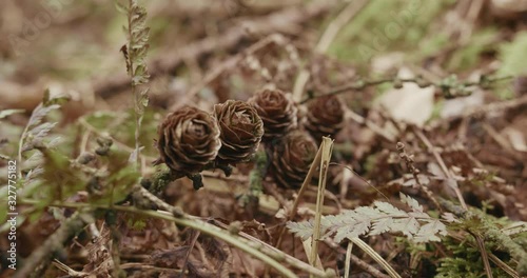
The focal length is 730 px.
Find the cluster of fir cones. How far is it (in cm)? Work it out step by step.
Position in the image: (246, 135)
Edge pixels: (157, 143), (340, 126)
Apparent size = √((340 - 157)² + (143 - 126)²) = 184 px
Real size ≈ 6.6 cm
Depth = focal length × real size / apparent size = 730 × 6.6 / 184 = 26.2 cm
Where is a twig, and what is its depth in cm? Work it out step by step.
Position in the image: (301, 193)
Edge pixels: (276, 246), (320, 145)
Apparent size = √((320 - 276)² + (246 - 145)²) = 110 px
Real size ≈ 4.1 cm
Depth = focal length × real size / apparent size = 730 × 4.1 / 110 = 27.2 cm
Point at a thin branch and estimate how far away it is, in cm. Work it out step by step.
Position in the image: (416, 80)
Edge pixels: (300, 101), (511, 78)
Apparent size = √((511 - 300)² + (101 - 78)²) = 212 px
Real size ≈ 9.5 cm
Depth = focal length × real size / apparent size = 730 × 9.5 / 212 = 32.7 cm
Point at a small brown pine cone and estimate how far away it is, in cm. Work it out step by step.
Position in the image: (188, 140)
Edge pixels: (173, 171), (202, 111)
Apparent size = √((202 - 173)² + (171 - 111)²) = 67 px
Real size ≈ 2.3 cm
Depth = focal length × real size / apparent size = 730 × 2.3 / 67 = 25.1 cm
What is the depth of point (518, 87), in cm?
40.5
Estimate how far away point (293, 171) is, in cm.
29.9
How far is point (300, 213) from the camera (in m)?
0.282
